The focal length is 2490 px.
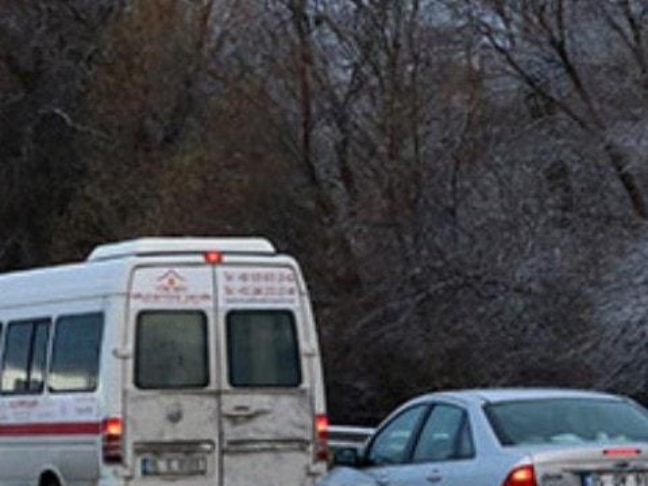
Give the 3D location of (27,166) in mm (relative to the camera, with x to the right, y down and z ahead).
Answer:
(-6773, -1752, 56822)

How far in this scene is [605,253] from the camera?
34.6 m

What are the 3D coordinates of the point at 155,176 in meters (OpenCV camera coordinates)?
(-3.40, -1.36, 50.43)

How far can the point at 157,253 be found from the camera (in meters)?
19.7

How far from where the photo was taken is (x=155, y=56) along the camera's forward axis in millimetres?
52463

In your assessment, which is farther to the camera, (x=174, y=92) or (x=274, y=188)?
(x=174, y=92)

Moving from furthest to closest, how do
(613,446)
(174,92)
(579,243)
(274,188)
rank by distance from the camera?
(174,92) → (274,188) → (579,243) → (613,446)

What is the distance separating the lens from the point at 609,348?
107 feet

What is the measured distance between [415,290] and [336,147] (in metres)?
4.92

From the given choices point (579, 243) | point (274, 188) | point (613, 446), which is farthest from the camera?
point (274, 188)

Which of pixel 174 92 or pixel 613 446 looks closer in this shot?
pixel 613 446

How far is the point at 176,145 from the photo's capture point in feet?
171

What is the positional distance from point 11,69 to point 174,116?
649cm

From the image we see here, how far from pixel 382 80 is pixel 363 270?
11.8 ft

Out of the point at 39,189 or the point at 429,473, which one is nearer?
the point at 429,473

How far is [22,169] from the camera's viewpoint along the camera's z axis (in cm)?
5681

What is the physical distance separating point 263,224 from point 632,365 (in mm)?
11797

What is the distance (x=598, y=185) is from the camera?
3690 cm

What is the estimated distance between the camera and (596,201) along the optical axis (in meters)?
36.9

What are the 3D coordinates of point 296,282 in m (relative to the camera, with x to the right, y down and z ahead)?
(-0.22, 0.32, 20.27)

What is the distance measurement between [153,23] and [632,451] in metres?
37.1

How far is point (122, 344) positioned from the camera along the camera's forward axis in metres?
19.4

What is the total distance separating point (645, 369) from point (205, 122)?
18529mm
